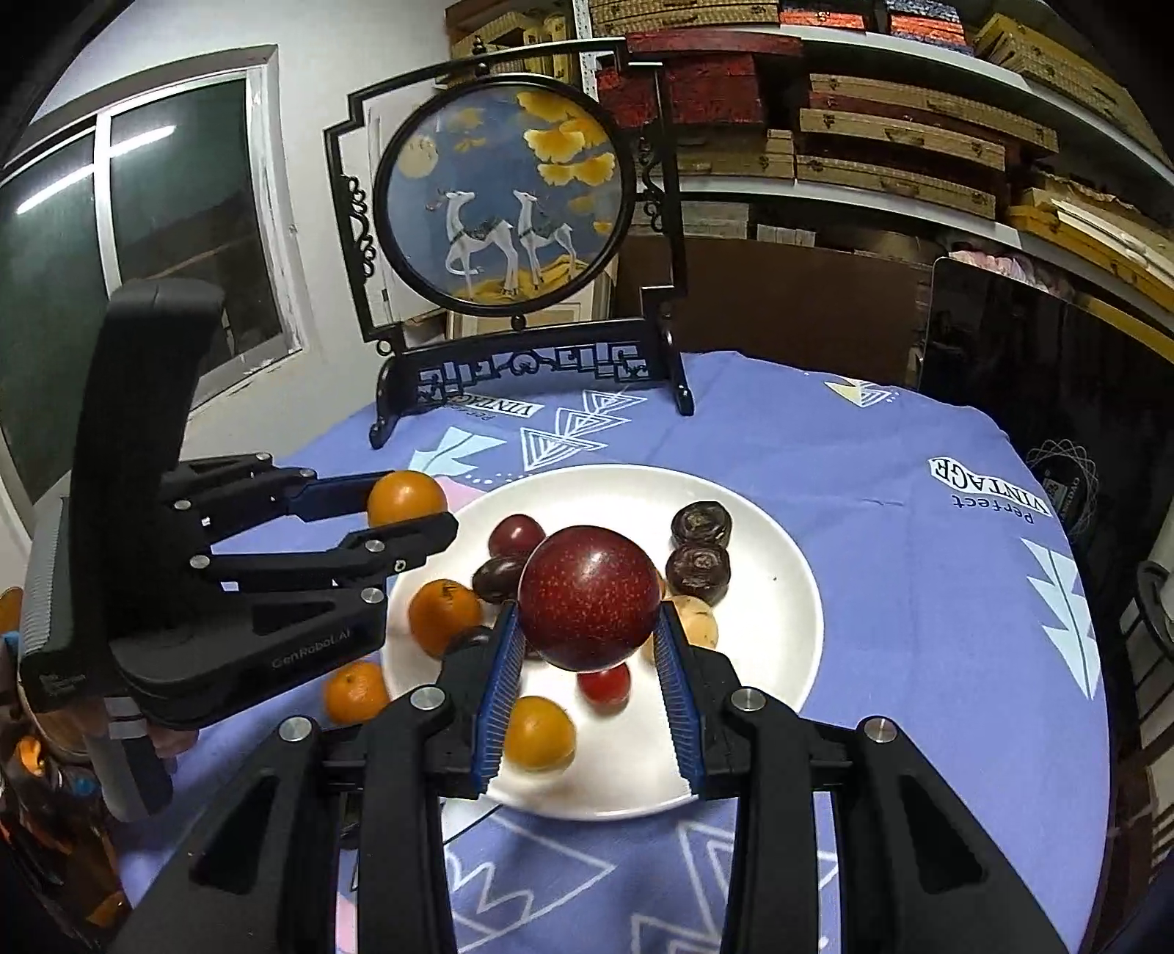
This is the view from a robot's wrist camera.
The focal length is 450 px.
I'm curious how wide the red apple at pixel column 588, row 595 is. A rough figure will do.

approx. 0.04 m

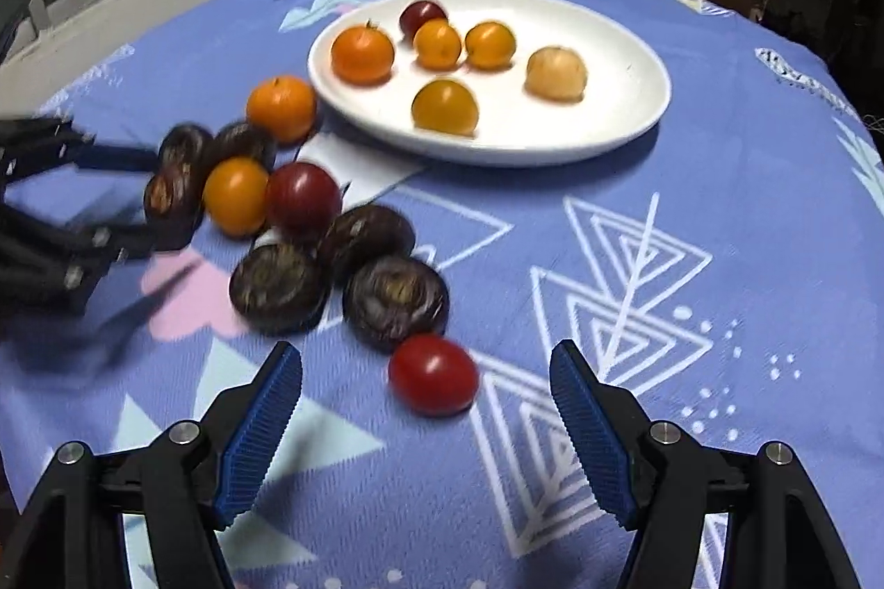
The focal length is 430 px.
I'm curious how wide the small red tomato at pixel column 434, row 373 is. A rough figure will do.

approx. 0.03 m

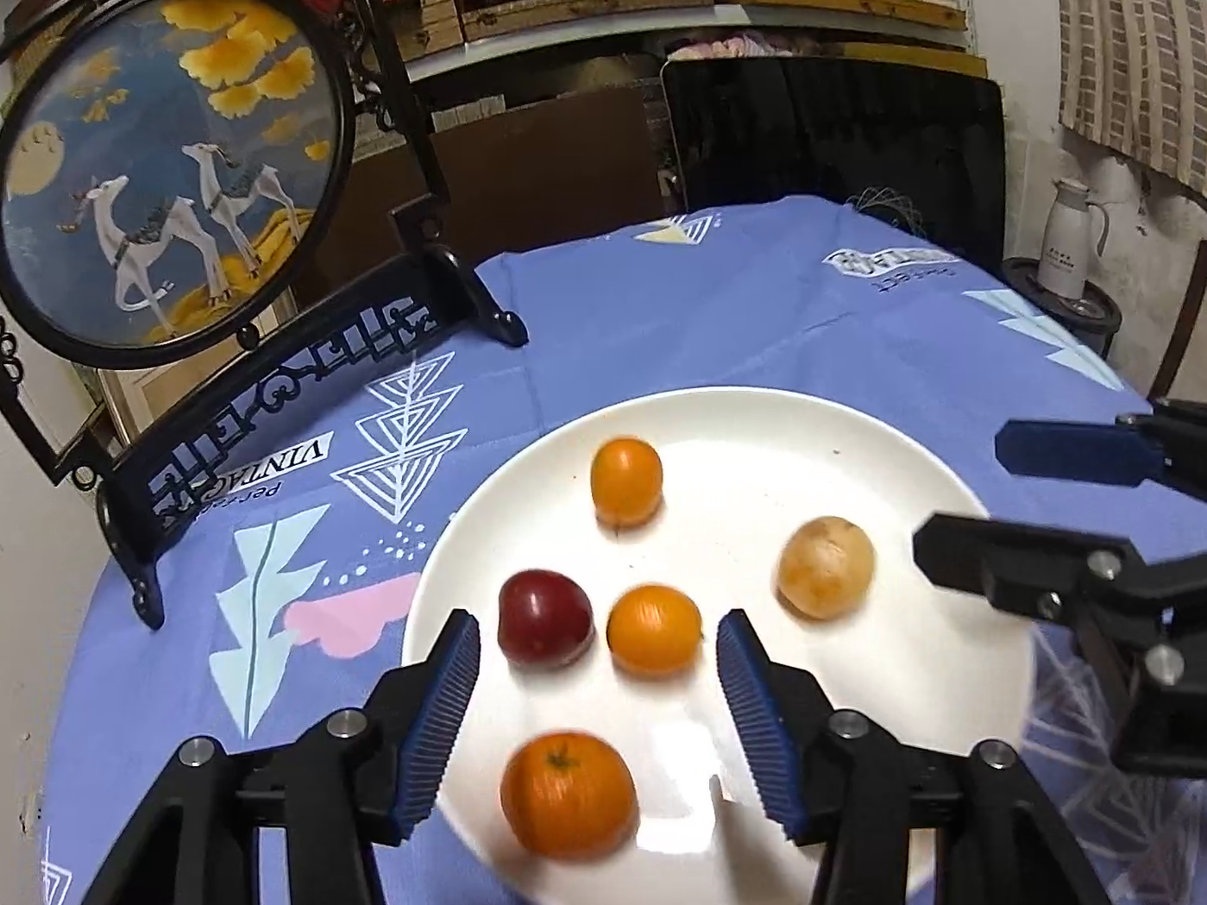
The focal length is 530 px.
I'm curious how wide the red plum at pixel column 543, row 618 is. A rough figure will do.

approx. 0.04 m

